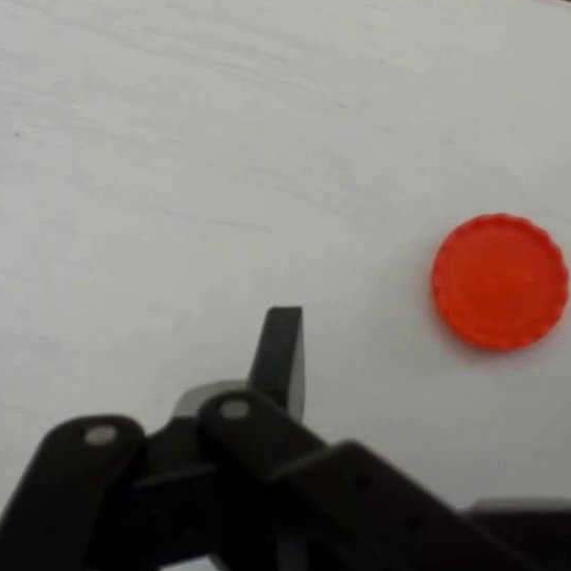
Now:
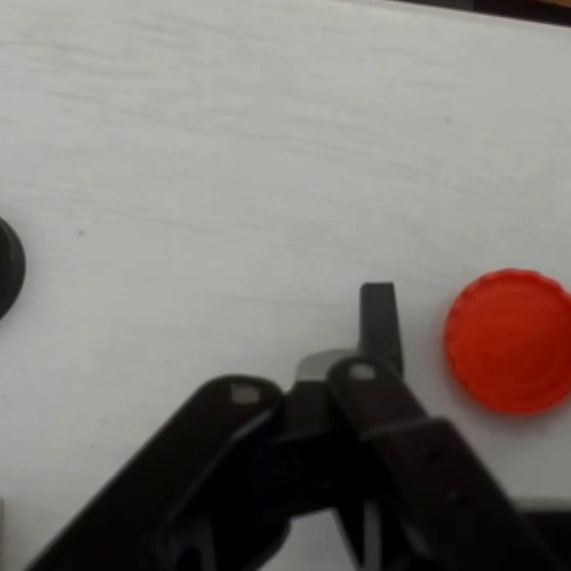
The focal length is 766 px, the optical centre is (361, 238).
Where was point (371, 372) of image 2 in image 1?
on the gripper
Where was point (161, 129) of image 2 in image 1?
[106, 43]
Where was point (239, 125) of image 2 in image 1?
[182, 47]
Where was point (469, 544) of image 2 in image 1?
on the gripper
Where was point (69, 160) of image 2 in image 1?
[13, 64]
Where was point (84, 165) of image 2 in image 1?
[27, 70]
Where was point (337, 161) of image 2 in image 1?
[273, 90]
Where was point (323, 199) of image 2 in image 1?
[254, 126]
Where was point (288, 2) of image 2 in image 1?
out of view
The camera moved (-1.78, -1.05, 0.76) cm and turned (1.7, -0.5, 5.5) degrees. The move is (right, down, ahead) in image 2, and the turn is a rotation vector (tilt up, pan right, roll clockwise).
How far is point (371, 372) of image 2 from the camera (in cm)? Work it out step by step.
In image 1: it moves with the camera, so can't triangulate
Estimated depth ≈ 12.5 cm
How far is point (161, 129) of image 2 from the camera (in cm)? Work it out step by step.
In image 1: (106, 43)
Lens distortion: small
Corrected for the turn = (106, 43) rotated by (-1.7, 0.5, -5.5) degrees = (99, 92)
Disparity in x = 99 − 161 = -62 px
Pixels from centre = 99 − 361 = -262 px
Depth = (focal length × move right − pixels from centre × move ahead) ÷ disparity = (766 × (-1.78) − (-262) × 0.76) ÷ (-62) = (-1363.48 − (-199.12)) ÷ (-62) = -1164.36 ÷ (-62) = 18.8 cm
